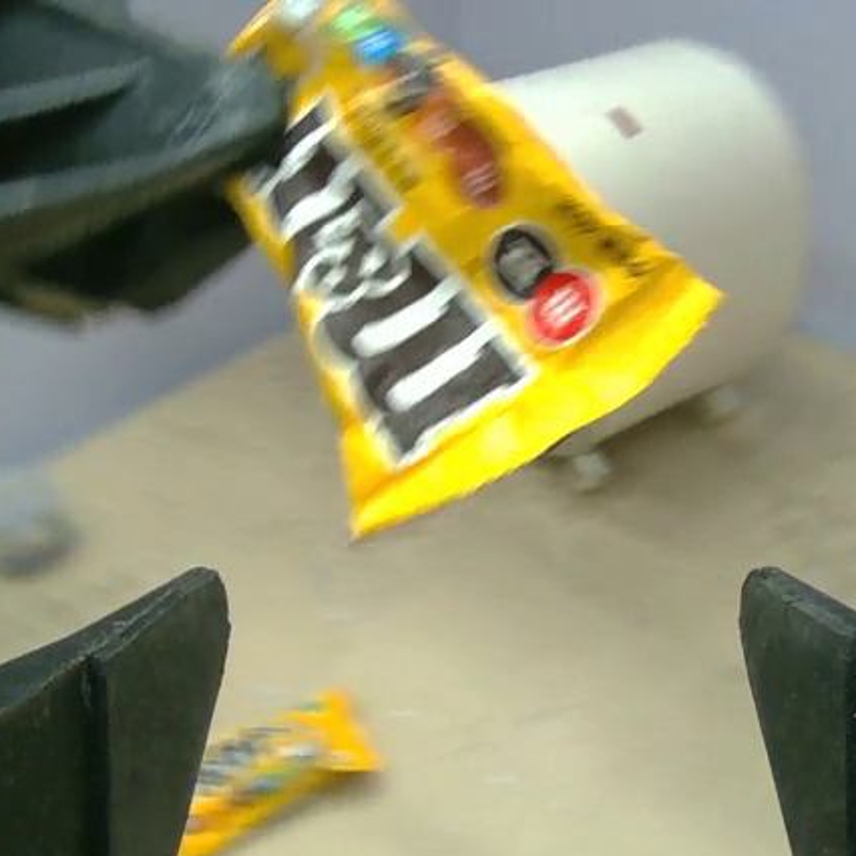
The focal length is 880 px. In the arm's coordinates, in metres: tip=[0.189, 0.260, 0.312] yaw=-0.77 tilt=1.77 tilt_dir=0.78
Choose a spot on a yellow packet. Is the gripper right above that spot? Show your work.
Yellow packet: pixel (284, 758)
Spot straight below the gripper: (483, 585)
Offset right in the picture ≈ -0.127 m
Offset up in the picture ≈ 0.154 m (as if seen from straight overhead; perspective puts the point's pixel below the landing spot)
Picture right, in the arm's axes = (cos(yaw), sin(yaw)) = (cos(-0.77), sin(-0.77)) = (0.718, -0.696)
Picture up, in the arm's axes = (-sin(yaw), cos(yaw)) = (0.696, 0.718)
Move = offset right × picture right + offset up × picture up = -0.127 × (0.718, -0.696) + 0.154 × (0.696, 0.718) = (0.016, 0.199) m
Target = tip + move = (0.189, 0.260) + (0.016, 0.199) = (0.205, 0.459) m
Distance to move = √(0.016² + 0.199²) = 0.200 m
Lined up (within 0.02 m)? 0.200 ≥ 0.02, so no
